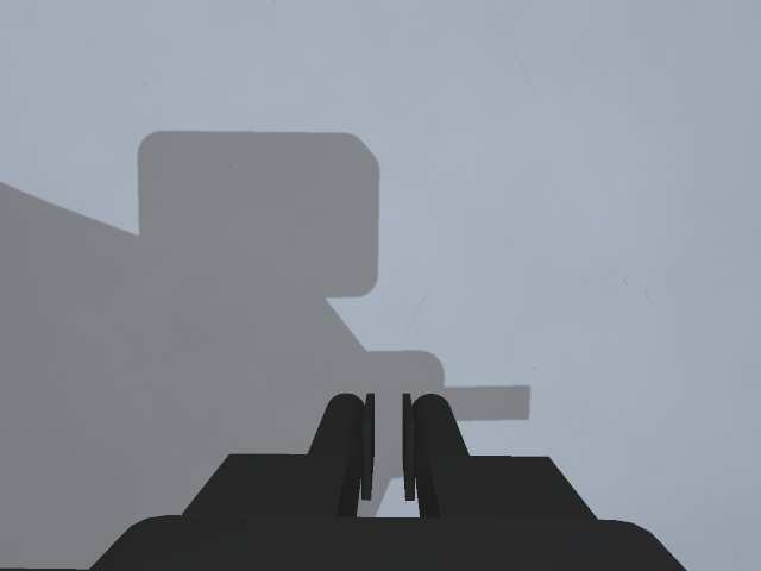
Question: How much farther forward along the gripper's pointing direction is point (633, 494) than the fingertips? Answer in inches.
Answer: 2.4in

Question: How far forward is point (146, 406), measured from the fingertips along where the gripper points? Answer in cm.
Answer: 3.7cm

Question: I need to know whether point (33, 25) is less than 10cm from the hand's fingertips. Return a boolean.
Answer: false

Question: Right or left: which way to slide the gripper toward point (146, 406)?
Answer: left

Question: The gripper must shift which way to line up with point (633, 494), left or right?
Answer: right

